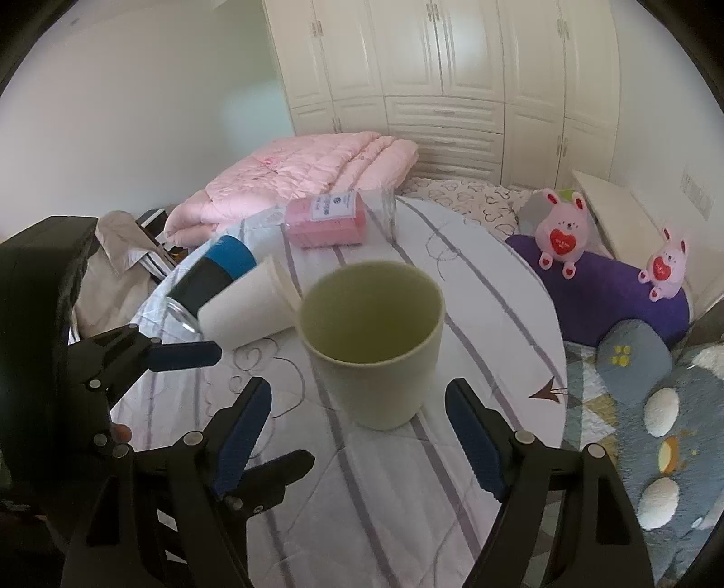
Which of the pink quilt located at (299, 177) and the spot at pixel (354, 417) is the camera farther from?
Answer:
The pink quilt located at (299, 177).
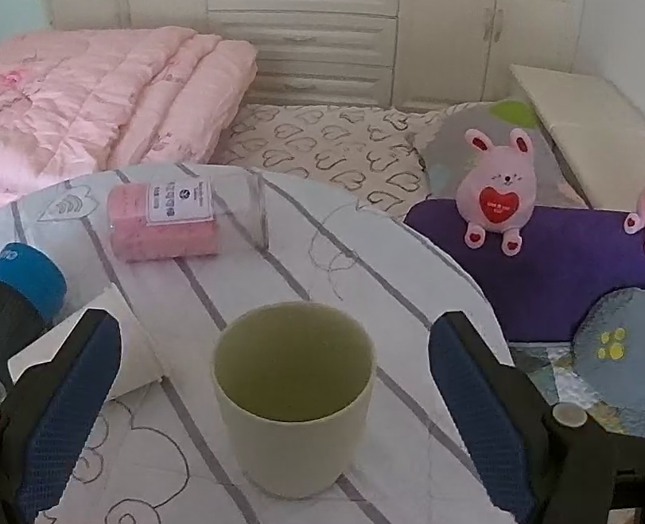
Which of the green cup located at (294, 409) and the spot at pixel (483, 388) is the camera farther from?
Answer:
The green cup located at (294, 409).
